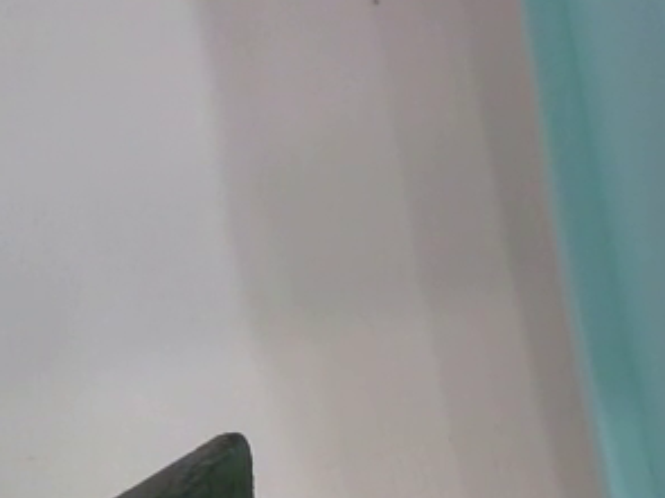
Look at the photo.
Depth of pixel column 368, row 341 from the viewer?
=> 0.350 meters
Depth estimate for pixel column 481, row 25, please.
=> 0.378 meters
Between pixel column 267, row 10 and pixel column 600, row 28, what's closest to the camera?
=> pixel column 600, row 28
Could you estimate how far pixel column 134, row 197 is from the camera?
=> 0.382 meters
